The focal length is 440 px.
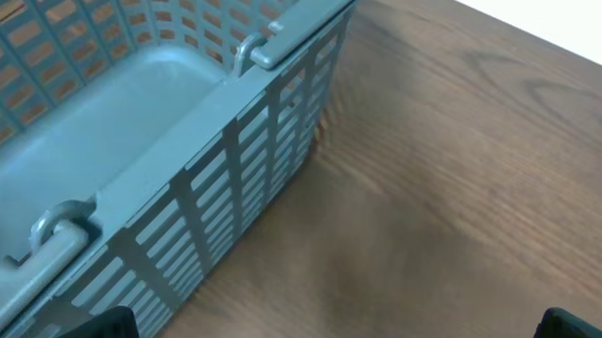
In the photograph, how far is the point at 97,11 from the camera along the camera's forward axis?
44.1cm

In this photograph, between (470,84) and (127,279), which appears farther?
(470,84)

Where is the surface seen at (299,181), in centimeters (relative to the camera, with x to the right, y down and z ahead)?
(-0.1, 1.3, 47.2)

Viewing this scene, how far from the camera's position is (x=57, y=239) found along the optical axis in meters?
0.143

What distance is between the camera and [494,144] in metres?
0.504

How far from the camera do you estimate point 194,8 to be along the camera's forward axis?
454 mm

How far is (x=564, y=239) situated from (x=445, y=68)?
0.838ft

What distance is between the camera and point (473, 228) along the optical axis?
0.450 meters

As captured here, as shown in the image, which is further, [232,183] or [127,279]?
[232,183]

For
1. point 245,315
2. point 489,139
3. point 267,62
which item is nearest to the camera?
point 267,62

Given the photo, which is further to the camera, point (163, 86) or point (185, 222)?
point (163, 86)

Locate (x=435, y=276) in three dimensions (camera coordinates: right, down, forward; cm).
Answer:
(13.4, 10.7, 42.3)

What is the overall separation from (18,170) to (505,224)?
494mm

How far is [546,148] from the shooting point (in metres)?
0.505

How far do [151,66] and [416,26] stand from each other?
0.350m

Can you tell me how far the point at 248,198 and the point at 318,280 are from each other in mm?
135

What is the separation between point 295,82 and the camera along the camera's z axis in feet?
0.883

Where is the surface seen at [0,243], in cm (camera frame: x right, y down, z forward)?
(-26.5, 6.6, 40.5)

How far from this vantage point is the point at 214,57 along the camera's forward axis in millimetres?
496

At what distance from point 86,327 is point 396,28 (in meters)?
0.582

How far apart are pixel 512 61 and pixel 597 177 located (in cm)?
18.9

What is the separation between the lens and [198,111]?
7.17 inches

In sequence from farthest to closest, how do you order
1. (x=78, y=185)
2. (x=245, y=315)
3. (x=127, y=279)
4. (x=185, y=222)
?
(x=78, y=185), (x=245, y=315), (x=185, y=222), (x=127, y=279)
